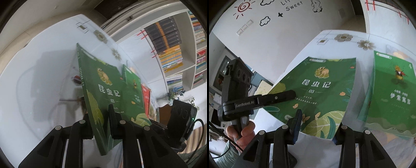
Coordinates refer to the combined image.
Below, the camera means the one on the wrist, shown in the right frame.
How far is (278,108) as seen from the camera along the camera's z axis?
139 millimetres

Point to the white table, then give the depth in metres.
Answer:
(325, 37), 0.327 metres

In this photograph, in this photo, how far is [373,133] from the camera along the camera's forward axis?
10.5 cm

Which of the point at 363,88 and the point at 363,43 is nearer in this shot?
the point at 363,88

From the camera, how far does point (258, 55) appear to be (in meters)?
0.79

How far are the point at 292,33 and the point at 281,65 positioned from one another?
1.791 feet

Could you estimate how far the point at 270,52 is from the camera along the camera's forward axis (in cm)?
89.8

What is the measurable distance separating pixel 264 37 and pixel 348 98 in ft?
3.90

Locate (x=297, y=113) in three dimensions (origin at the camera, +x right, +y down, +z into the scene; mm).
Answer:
(-22, 29, 103)

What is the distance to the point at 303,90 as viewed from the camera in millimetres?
154

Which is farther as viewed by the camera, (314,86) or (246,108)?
(314,86)

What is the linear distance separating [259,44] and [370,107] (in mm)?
1210

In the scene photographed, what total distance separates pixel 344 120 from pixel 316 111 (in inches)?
2.83

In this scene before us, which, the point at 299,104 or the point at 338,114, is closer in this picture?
the point at 338,114

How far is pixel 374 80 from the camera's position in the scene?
13.9 centimetres

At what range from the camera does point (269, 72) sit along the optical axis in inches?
40.17

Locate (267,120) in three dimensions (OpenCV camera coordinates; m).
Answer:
(-0.168, 0.105, 0.246)

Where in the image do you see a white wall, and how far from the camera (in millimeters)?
[274,45], 883 millimeters

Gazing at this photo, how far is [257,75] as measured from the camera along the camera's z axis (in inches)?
39.42

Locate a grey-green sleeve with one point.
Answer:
(228, 154)
